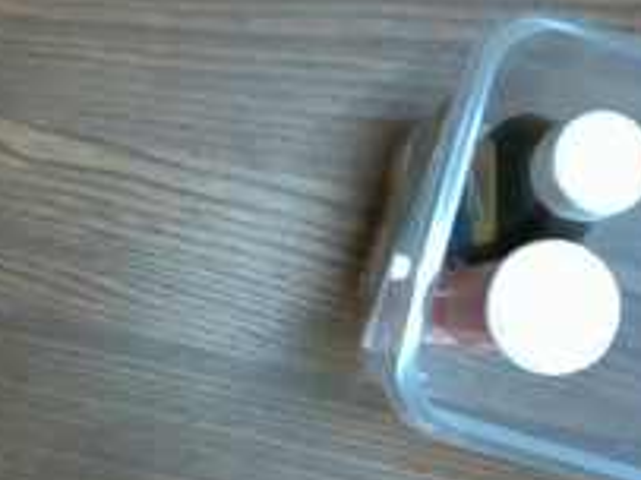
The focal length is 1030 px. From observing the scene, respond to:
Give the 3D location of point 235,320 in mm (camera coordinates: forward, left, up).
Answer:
(398, 34, -31)

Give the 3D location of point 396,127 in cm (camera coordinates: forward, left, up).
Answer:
(41.7, -2.8, 4.4)

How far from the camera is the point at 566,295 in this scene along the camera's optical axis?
275mm

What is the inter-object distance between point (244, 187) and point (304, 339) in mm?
64

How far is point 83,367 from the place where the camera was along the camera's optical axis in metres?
0.385

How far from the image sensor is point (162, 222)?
39.5 cm

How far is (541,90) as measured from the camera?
38.9 centimetres

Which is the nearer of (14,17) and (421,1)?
(14,17)

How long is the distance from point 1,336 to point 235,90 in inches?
5.19

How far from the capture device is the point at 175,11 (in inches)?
15.86

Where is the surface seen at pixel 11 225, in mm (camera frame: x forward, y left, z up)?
(383, 119, 6)

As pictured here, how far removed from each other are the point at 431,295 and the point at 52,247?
5.86 inches

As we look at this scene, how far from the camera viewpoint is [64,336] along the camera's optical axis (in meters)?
0.384

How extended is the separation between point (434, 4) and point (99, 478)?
0.751 ft

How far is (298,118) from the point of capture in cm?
40.9

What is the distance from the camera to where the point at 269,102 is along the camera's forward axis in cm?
40.7

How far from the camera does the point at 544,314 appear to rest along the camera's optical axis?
10.80 inches

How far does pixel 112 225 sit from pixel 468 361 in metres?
0.150

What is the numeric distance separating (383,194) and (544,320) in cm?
14.9
